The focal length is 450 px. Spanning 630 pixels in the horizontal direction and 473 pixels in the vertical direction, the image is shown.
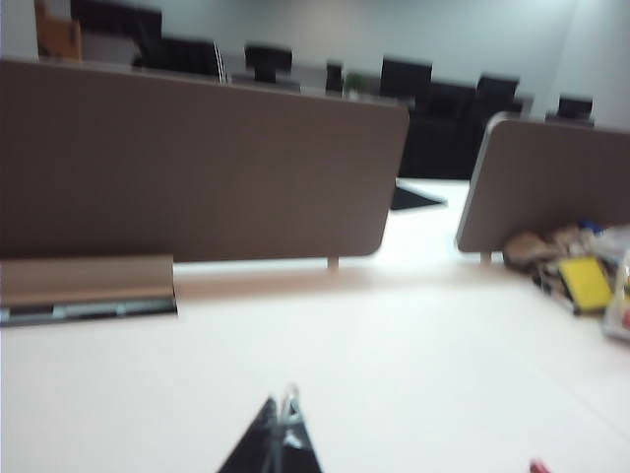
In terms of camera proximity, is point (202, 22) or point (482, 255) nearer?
point (482, 255)

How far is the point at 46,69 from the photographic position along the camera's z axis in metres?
0.584

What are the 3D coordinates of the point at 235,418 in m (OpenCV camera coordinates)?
(-0.099, 0.204, 0.506)

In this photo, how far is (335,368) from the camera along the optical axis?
2.015 ft

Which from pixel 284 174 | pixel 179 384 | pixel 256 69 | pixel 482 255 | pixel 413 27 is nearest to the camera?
pixel 179 384

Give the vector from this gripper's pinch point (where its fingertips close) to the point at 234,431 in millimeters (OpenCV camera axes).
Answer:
(-87, 173, 395)

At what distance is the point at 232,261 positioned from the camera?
81.6 cm

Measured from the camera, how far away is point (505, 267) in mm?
1051

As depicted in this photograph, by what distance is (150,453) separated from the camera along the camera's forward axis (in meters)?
0.449

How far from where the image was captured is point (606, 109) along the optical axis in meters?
3.642

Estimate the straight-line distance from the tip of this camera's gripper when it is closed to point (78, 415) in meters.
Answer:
0.485

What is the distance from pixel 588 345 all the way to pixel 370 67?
135.81 inches

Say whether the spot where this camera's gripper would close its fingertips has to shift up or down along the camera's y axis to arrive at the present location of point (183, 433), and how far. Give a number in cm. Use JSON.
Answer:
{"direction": "down", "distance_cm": 17.0}

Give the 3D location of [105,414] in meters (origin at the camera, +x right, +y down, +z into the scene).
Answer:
(-0.236, 0.191, 0.487)

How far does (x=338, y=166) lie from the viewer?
806mm

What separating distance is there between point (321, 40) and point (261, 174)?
10.690ft

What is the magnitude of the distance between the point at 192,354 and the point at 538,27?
4424 mm

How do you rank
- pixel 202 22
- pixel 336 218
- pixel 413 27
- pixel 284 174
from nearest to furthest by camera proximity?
pixel 284 174
pixel 336 218
pixel 202 22
pixel 413 27

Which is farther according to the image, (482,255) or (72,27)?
(72,27)

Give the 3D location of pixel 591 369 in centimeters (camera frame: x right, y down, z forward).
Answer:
(42.0, 20.6, 70.4)

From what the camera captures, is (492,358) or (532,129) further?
(532,129)

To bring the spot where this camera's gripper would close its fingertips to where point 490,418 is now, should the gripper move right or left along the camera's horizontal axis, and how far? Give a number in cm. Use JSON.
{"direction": "right", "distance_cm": 22.0}

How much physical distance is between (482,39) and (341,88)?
1480 mm

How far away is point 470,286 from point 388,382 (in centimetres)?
39.8

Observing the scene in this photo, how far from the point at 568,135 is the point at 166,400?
0.900m

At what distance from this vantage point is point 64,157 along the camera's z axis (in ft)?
2.087

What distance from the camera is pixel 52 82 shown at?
0.592 metres
